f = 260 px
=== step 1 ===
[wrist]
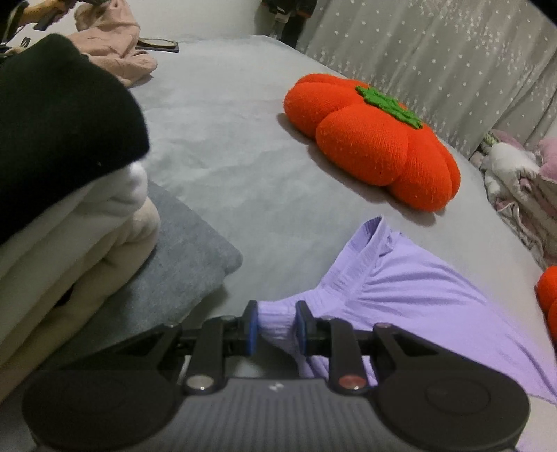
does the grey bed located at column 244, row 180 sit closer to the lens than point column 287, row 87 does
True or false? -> True
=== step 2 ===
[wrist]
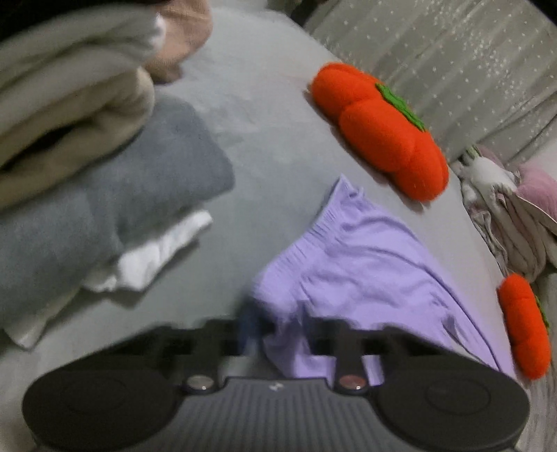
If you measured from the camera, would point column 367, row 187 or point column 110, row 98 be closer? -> point column 110, row 98
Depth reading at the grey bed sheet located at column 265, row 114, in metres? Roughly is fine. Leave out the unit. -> 0.33
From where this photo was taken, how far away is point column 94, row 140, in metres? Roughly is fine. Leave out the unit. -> 0.10
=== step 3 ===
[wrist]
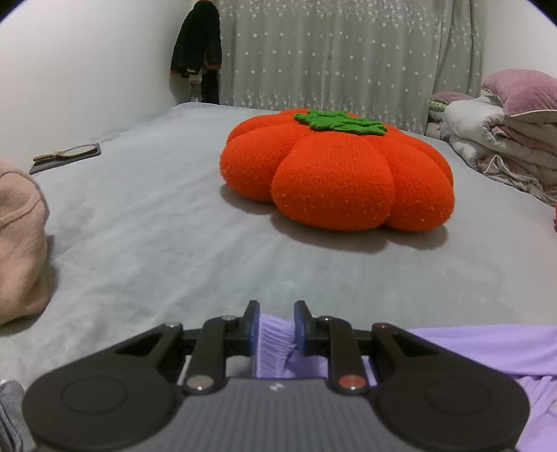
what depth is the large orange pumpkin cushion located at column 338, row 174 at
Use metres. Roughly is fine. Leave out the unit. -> 0.25
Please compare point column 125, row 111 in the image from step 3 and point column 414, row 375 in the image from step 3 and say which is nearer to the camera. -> point column 414, row 375 in the image from step 3
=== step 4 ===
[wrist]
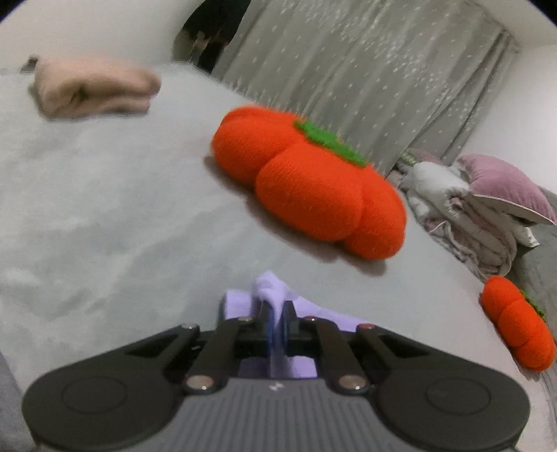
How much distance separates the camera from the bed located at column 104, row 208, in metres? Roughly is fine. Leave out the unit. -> 0.19
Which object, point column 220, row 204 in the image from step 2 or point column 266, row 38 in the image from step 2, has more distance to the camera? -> point column 266, row 38 in the image from step 2
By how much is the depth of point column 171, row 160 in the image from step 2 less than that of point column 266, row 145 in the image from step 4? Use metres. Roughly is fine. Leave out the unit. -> 0.18
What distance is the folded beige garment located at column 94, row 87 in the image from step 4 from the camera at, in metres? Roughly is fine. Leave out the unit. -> 0.27
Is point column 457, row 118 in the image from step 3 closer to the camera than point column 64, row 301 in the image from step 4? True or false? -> False
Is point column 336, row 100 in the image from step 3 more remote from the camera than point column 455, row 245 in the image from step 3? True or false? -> True
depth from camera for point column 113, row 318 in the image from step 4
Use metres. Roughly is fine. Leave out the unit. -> 0.13
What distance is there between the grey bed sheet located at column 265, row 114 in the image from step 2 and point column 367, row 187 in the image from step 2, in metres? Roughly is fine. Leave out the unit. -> 0.18
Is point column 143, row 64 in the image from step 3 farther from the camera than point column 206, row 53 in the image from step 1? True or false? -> True
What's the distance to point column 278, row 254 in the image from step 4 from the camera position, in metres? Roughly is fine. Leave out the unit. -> 0.27
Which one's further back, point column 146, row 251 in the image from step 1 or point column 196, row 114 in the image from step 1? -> point column 196, row 114 in the image from step 1
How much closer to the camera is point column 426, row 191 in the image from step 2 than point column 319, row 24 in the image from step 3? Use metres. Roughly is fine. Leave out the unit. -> 1.14
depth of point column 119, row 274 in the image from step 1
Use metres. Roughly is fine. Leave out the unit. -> 0.11
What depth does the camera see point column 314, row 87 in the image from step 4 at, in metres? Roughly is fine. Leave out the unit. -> 1.89
